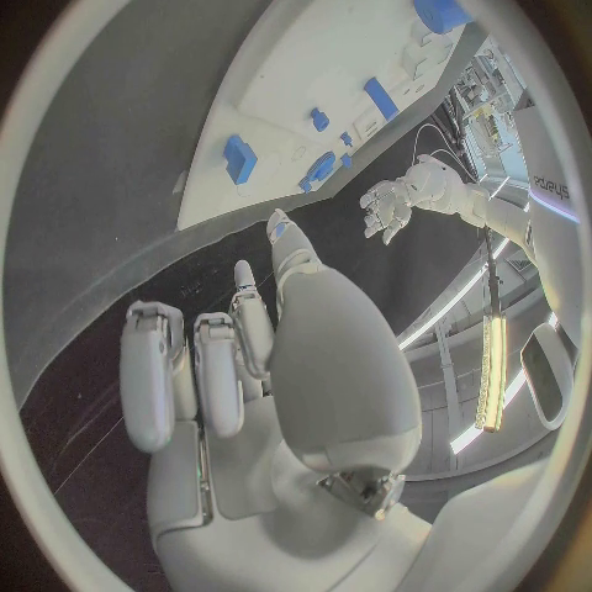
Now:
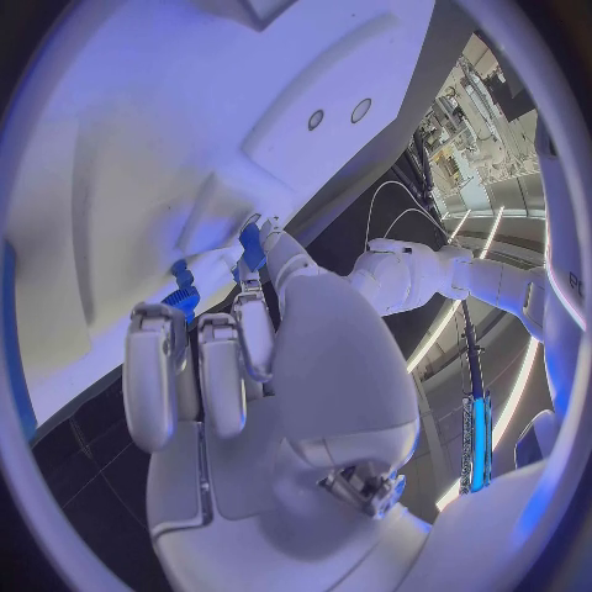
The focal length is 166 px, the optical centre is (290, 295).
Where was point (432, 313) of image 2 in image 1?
[462, 260]
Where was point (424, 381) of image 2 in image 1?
[448, 337]
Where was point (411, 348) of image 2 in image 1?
[440, 287]
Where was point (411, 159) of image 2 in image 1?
[447, 111]
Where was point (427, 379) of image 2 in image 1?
[451, 335]
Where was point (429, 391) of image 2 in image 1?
[452, 347]
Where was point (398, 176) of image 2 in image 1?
[436, 123]
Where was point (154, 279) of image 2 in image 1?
[336, 132]
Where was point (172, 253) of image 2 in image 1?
[348, 123]
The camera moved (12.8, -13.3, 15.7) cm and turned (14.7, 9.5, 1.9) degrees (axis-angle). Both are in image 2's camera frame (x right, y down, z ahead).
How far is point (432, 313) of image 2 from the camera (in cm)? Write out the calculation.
Match in image 1: (462, 260)
Lens distortion: too large to triangulate
Depth by eye ≈ 111.0 cm
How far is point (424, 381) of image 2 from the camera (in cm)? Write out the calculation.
Match in image 1: (448, 337)
Lens distortion: too large to triangulate
Depth by eye ≈ 230.1 cm
